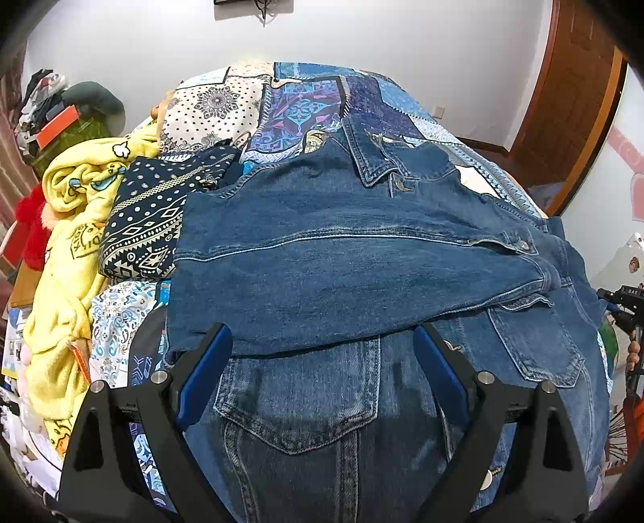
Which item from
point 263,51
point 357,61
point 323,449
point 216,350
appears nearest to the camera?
point 216,350

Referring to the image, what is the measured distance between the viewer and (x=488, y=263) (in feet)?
0.659

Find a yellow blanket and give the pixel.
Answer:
(72, 241)

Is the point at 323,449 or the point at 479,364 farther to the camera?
the point at 479,364

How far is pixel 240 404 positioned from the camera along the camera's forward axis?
137mm

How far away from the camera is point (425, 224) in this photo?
0.810 feet

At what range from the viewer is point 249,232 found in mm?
242

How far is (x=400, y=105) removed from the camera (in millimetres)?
575

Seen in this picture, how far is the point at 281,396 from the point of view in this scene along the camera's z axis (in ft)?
0.475

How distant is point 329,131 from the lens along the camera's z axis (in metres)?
0.385

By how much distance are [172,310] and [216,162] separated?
273 mm

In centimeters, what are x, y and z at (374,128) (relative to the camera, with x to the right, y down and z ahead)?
(10.9, -27.6, 45.9)

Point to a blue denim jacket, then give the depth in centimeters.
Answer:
(322, 262), 20.5 centimeters

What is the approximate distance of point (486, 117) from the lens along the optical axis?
56.32 inches

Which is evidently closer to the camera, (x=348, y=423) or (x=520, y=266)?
(x=348, y=423)

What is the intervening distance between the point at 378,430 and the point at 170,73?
1660 mm

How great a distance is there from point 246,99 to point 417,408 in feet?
2.044

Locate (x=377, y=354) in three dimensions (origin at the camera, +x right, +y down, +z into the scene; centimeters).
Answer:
(3.9, 6.7, 16.2)

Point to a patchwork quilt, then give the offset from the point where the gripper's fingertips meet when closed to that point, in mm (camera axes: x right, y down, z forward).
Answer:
(305, 105), offset (-37, -373, 333)

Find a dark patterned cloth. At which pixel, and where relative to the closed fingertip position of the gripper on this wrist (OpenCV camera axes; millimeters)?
(148, 225), offset (-228, -80, 134)

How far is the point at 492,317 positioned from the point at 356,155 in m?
0.233
